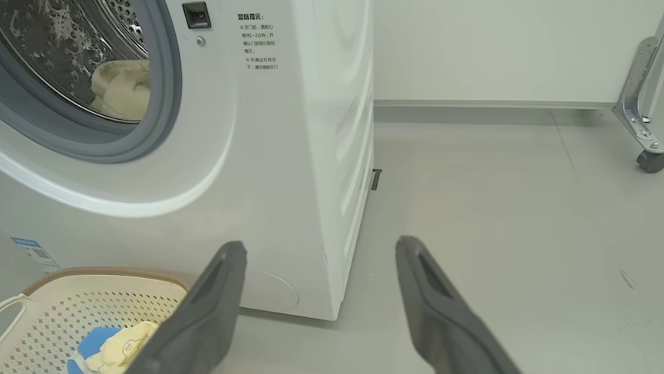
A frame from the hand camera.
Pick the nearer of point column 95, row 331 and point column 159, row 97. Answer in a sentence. Comparing point column 95, row 331 with point column 159, row 97, the nearer to the camera is point column 159, row 97.
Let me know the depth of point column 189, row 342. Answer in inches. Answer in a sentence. From where the picture was taken, point column 189, row 342 is about 2.8 inches away.
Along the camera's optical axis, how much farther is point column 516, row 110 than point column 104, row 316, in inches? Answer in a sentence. The range offset of point column 516, row 110 beyond point column 104, row 316 is 17.8 inches.
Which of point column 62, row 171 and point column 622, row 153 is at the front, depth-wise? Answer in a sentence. Between point column 62, row 171 and point column 622, row 153, the one more in the foreground is point column 62, row 171.
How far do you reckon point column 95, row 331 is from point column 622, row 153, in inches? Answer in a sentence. The estimated distance from point column 622, row 153 to point column 95, row 331 is 45.3 inches.
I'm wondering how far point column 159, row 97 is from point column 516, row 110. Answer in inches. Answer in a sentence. In the real scene, point column 516, row 110 and point column 159, row 97 are separated by 37.8 inches, point to point.
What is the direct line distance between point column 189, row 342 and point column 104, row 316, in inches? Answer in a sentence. A string stretched from point column 189, row 342 to point column 104, row 316 would measure 26.1 inches.
